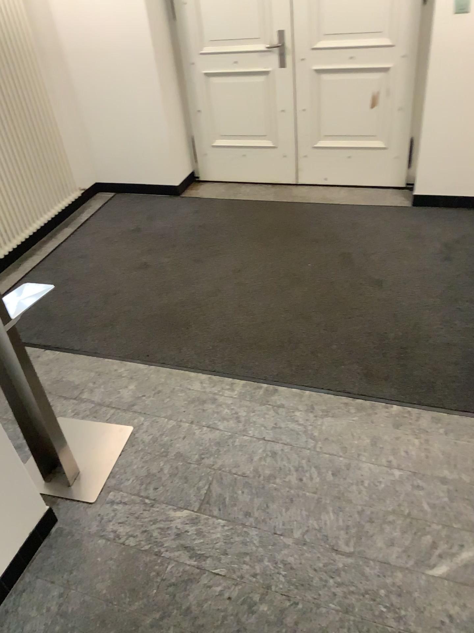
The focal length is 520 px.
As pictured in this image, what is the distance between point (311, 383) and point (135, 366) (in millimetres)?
923

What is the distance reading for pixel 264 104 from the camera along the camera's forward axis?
408 cm

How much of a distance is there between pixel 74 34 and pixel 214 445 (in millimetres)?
3291

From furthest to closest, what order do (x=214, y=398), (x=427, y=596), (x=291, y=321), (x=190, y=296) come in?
(x=190, y=296) → (x=291, y=321) → (x=214, y=398) → (x=427, y=596)

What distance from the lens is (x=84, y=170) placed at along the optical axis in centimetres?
447

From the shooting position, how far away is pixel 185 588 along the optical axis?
1.81 meters

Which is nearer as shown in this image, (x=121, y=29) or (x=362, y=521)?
(x=362, y=521)

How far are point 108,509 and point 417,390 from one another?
56.9 inches

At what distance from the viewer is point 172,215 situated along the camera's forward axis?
4.16m

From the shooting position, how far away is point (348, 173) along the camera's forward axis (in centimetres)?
418

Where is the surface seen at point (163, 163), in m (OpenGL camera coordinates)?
(-0.61, 1.22, -4.38)

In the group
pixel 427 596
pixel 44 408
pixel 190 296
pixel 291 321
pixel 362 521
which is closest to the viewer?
pixel 427 596

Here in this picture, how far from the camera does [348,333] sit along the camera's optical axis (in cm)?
280

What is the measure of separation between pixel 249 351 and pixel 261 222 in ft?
4.76

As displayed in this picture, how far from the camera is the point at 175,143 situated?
4340 mm

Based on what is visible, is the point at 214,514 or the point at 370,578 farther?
the point at 214,514

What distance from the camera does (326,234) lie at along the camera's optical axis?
368 cm

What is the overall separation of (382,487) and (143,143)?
3.32 m

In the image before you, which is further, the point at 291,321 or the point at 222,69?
the point at 222,69

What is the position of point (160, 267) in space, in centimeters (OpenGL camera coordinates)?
(-51, 29, -356)

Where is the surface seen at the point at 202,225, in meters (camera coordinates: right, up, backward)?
(-0.25, 0.64, -3.98)

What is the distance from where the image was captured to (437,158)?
3602 millimetres

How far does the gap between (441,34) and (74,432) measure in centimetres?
311
